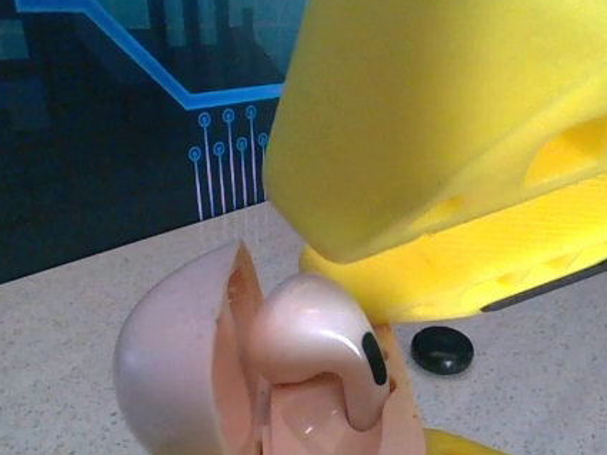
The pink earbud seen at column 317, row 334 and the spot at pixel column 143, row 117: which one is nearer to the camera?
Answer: pink earbud seen at column 317, row 334
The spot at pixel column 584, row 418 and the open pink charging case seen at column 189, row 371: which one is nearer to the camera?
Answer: open pink charging case seen at column 189, row 371
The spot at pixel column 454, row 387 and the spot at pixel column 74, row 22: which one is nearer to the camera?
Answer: spot at pixel column 454, row 387
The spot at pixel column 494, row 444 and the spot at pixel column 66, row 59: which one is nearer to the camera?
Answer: spot at pixel column 494, row 444
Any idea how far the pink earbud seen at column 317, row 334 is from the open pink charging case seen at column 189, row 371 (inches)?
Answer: 0.8
